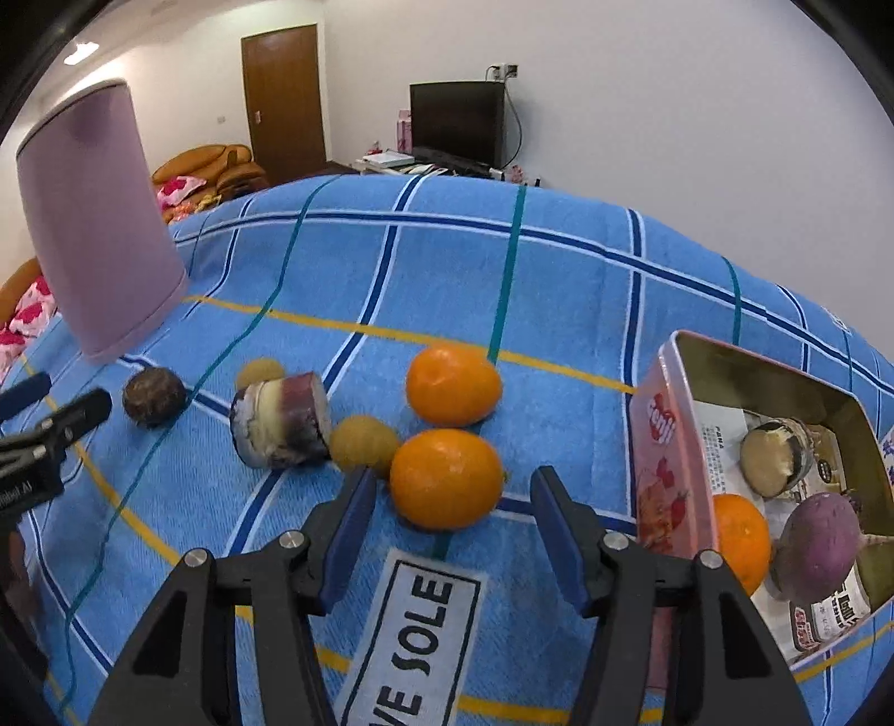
1. depth check: moving the orange seen at (445, 482) to the television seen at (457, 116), does it go closer to the camera or farther from it?
farther
2. Image-space vertical direction needed to move the television onto the orange seen at (445, 482): up or down?
down
3. is the orange seen at (445, 482) more than 2.9 cm across
Yes
